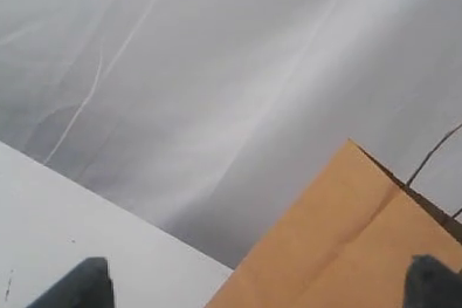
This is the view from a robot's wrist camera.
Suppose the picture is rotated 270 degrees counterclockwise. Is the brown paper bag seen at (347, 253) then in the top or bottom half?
bottom
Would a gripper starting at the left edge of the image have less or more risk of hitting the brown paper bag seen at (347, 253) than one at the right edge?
less
